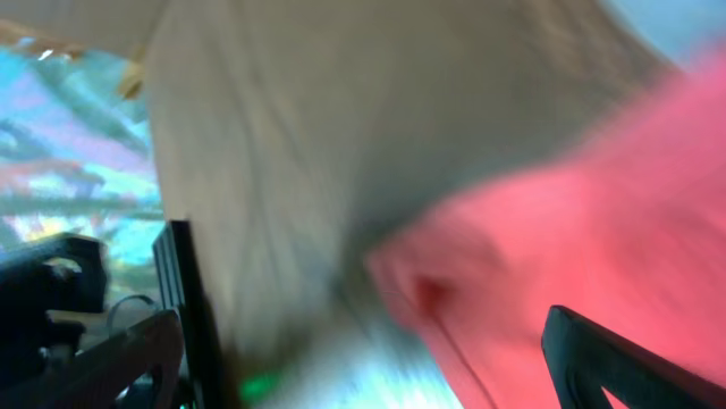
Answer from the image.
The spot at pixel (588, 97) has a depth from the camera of 171 mm.
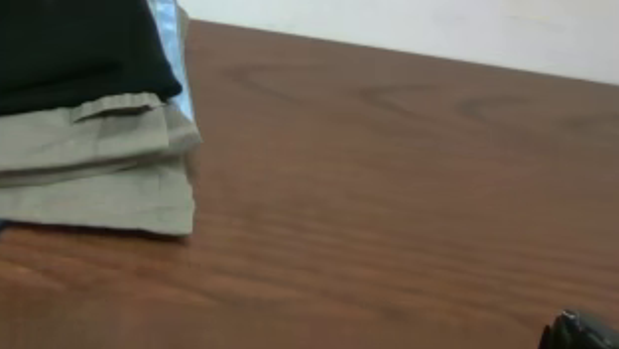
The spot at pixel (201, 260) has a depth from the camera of 345 mm.
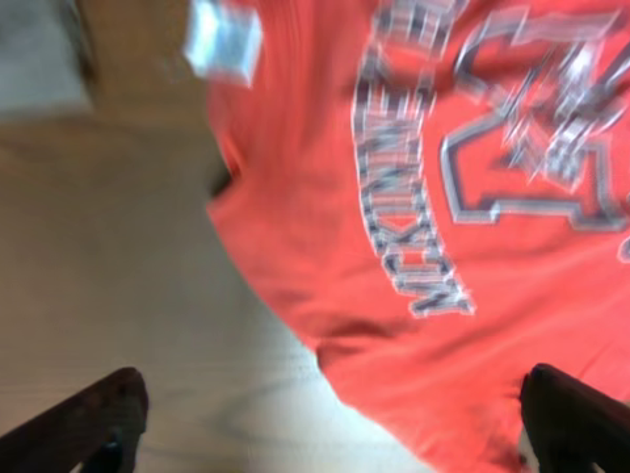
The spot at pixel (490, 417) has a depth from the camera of 329 mm.
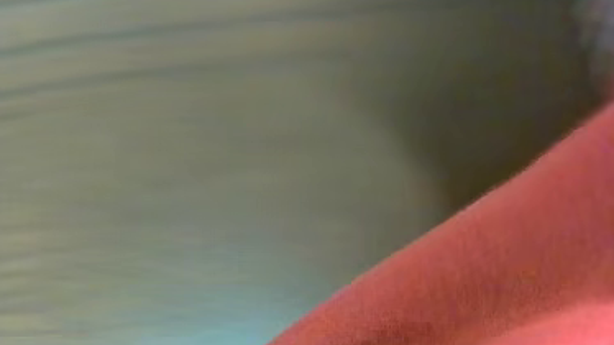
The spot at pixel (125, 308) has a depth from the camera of 196 mm.
